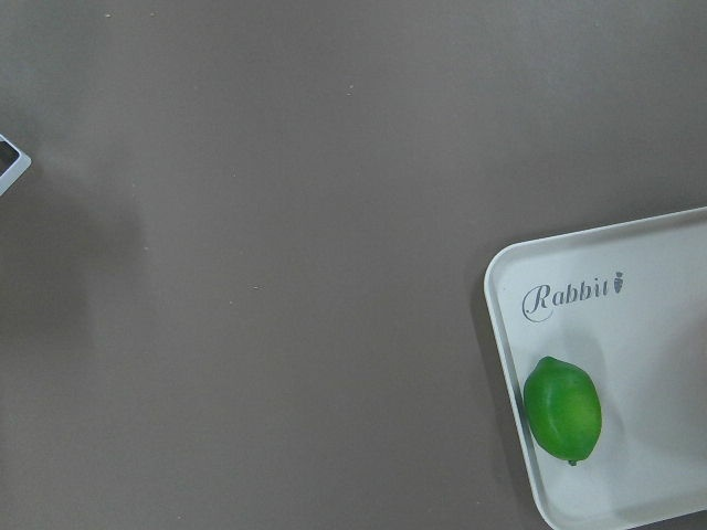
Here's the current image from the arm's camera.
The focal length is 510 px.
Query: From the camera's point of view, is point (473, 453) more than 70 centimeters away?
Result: Nope.
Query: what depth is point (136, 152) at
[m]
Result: 0.408
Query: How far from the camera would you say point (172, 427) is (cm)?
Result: 37.7
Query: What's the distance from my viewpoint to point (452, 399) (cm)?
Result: 39.0
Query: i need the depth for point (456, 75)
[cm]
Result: 43.4
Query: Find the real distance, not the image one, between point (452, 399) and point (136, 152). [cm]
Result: 31.3
